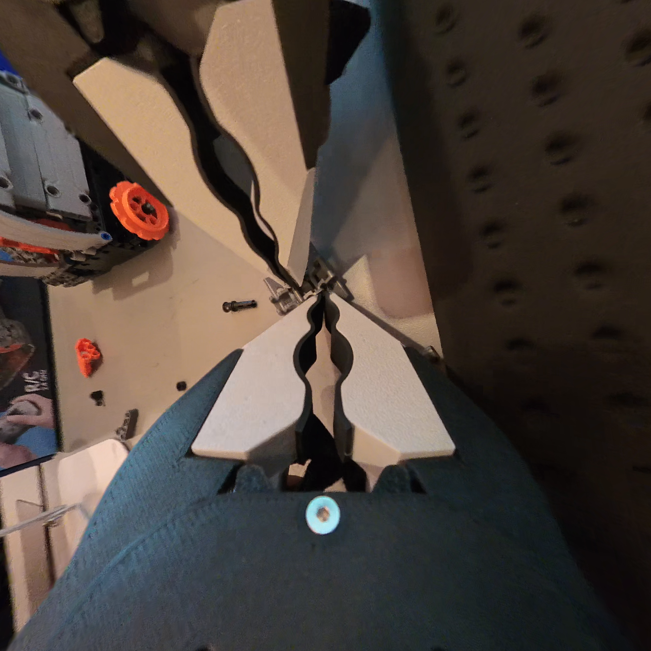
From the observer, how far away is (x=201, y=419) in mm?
71

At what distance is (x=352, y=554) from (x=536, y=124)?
13.7 cm

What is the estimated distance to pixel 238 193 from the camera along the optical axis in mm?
115

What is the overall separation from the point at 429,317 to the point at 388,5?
137mm

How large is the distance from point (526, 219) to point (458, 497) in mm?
94

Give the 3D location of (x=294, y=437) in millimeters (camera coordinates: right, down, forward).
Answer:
(-8, 29, 69)

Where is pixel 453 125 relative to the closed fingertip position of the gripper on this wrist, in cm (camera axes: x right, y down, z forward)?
(5.0, -6.2, -4.5)

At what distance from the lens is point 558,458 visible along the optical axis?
0.308 feet

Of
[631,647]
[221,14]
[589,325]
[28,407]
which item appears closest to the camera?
[631,647]

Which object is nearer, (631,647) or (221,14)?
(631,647)

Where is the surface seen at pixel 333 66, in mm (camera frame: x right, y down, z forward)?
(3, -89, 94)

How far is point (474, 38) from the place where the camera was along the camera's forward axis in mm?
102

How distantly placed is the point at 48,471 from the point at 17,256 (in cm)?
28.5

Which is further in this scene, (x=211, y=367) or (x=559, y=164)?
(x=211, y=367)

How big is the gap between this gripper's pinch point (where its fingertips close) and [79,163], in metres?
0.196

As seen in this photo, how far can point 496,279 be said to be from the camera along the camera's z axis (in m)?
0.101

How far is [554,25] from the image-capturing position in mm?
92

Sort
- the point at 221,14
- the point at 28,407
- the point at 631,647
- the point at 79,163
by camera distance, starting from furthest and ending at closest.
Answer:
the point at 28,407
the point at 79,163
the point at 221,14
the point at 631,647

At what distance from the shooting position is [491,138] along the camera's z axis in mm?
101

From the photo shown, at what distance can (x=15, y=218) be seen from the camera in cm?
14.7

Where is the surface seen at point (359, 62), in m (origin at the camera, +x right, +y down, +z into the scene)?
(0.018, -0.138, 0.144)

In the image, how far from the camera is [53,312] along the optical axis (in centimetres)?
32.0

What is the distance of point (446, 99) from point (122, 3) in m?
0.108

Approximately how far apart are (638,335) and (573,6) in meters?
0.109

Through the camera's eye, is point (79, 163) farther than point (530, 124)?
Yes

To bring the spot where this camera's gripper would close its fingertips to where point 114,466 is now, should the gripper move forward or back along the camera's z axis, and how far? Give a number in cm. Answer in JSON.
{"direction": "forward", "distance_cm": 11.0}

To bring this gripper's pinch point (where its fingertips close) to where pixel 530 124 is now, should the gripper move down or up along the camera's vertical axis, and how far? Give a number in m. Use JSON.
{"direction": "up", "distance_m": 0.055}
